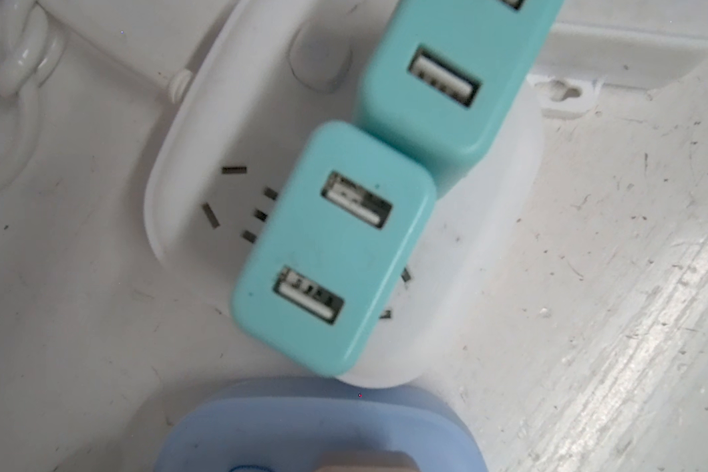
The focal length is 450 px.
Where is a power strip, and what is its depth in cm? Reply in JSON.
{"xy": [276, 83], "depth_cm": 12.7}
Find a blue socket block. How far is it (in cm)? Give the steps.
Location: (467, 29)
Endpoints: (394, 14), (523, 80)
Size in pixels = sqrt((523 - 394)**2 + (80 - 14)**2) = 145 px
Real size ~ 2.5 cm
Distance from the camera = focal length * real size / size in pixels = 450 * 2.5 / 145 = 7.8 cm
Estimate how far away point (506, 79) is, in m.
0.078
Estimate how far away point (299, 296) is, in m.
0.081
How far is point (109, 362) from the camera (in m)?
0.157
